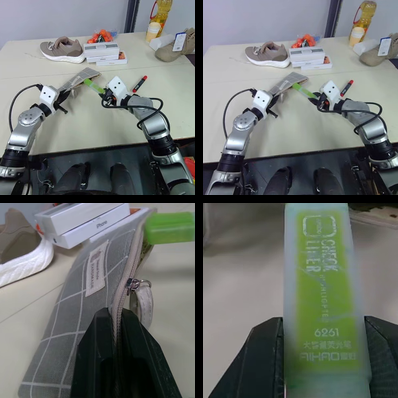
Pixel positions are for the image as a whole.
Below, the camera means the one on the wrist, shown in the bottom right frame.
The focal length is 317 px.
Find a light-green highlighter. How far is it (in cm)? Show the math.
Location: (320, 271)
Edges: (284, 278), (355, 275)
Apparent span = sqrt((355 - 284)^2 + (278 - 275)^2) = 71 px
Physical span ≈ 2.2 cm
Depth = focal length * physical span / apparent span = 317 * 2.2 / 71 = 9.8 cm
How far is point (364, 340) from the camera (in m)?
0.086
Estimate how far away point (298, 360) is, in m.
0.084
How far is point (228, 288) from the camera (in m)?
0.194
